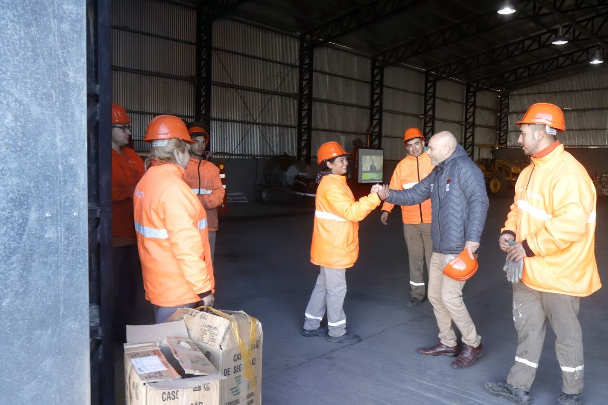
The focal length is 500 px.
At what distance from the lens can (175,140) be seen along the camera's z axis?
10.4 feet

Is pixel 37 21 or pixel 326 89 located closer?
pixel 37 21

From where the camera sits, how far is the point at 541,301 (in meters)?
3.38

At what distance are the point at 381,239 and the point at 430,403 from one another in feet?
24.0

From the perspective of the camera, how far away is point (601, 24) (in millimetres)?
19344

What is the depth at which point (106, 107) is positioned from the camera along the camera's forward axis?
2373 mm

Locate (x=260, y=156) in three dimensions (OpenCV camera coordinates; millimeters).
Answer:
(-1562, -1656, 18094)

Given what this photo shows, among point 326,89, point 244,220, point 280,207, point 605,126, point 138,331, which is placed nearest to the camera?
point 138,331

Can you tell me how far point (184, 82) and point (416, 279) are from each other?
1167 centimetres

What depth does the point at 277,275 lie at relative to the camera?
7.19m

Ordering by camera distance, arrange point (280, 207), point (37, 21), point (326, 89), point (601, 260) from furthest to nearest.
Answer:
point (326, 89) → point (280, 207) → point (601, 260) → point (37, 21)

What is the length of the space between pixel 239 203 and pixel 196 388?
14.8m

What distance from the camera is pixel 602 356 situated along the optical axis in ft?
14.3

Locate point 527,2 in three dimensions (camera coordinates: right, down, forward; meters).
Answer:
(8.04, -7.22, 18.12)

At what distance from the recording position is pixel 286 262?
26.6 ft

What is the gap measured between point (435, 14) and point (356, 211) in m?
16.8

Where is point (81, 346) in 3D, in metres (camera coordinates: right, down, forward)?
(-0.92, 0.59, 2.08)

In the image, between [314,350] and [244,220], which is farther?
[244,220]

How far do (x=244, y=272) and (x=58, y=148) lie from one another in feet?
18.3

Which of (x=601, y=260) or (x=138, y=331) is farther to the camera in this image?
(x=601, y=260)

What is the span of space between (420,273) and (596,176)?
24.7 meters

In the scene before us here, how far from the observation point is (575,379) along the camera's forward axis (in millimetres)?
3322

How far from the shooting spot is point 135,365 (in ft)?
7.17
